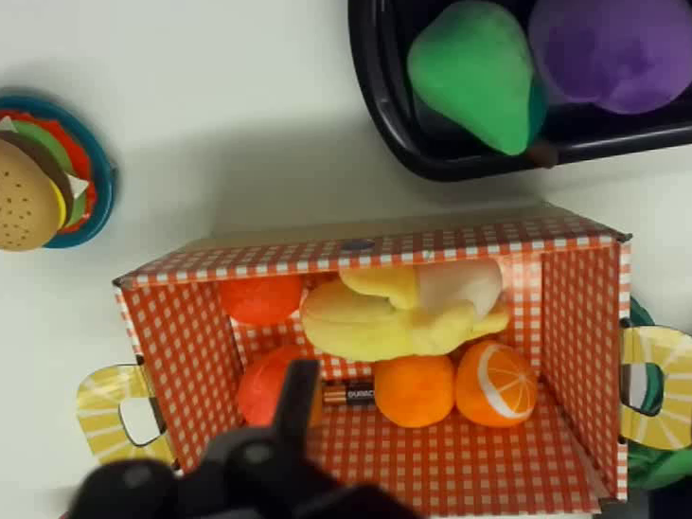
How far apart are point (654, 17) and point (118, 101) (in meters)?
0.30

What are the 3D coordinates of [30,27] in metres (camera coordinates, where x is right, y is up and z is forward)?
(-0.183, 0.135, 0.420)

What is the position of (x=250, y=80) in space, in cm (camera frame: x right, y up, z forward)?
(-5.6, 10.6, 42.0)

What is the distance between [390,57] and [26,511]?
500mm

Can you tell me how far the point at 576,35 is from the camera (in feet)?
1.08

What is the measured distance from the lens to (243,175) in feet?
1.47

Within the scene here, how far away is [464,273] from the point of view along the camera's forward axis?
40.3cm

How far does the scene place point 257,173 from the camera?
17.52 inches

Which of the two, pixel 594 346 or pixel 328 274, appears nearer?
pixel 594 346

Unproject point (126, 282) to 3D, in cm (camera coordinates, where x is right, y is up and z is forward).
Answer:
(-11.6, -1.3, 37.1)

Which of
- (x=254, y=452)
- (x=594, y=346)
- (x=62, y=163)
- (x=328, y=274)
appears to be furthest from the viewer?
(x=328, y=274)

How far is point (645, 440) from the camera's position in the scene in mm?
374

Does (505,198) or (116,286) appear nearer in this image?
(116,286)

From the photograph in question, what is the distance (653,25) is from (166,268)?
0.27 meters

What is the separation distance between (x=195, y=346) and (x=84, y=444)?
0.20 metres

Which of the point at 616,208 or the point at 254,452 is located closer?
the point at 254,452

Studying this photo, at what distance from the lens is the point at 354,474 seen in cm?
44.7

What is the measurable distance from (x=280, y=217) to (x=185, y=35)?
122 mm

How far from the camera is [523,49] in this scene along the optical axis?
1.156 ft

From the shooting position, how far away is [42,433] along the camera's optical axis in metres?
0.56

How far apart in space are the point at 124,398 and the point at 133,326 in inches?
1.77

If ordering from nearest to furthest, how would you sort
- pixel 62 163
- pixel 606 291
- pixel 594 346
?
pixel 606 291 < pixel 594 346 < pixel 62 163

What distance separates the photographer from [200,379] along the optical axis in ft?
1.45
